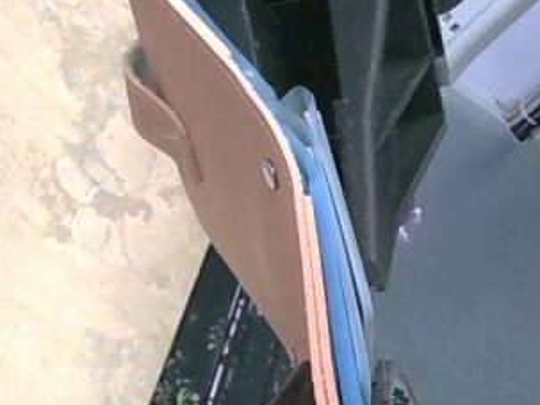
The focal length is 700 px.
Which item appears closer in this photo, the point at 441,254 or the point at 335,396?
the point at 335,396

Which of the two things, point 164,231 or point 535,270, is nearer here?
point 164,231

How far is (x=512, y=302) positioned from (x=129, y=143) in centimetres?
43.1

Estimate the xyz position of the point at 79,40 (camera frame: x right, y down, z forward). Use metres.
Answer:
(-0.164, -0.141, 0.659)

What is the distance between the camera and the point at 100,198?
1.901 ft

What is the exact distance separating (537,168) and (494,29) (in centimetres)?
42.1

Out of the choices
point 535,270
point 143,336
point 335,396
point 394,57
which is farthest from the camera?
point 535,270

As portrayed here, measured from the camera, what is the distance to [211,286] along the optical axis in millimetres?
584

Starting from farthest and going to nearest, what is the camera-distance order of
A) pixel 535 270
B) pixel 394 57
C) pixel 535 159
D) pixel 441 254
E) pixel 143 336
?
pixel 535 159
pixel 535 270
pixel 441 254
pixel 143 336
pixel 394 57

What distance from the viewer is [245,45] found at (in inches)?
7.06

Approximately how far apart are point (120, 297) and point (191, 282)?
0.06m

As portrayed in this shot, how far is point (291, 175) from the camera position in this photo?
0.13 m

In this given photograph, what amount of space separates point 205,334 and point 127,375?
0.07 m

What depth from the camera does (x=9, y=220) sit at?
1.752ft

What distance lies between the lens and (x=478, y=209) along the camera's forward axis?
0.80m

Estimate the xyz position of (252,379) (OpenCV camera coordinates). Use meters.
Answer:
(-0.014, 0.139, 0.547)

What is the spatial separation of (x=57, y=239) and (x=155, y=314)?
0.09 metres

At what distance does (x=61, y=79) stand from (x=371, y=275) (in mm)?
505

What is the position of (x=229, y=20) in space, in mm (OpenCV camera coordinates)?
(-10, -45, 182)

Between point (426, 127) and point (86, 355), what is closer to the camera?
point (426, 127)

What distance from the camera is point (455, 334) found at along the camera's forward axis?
66.9 cm

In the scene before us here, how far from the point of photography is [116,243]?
0.56m

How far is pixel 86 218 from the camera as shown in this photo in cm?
56.3
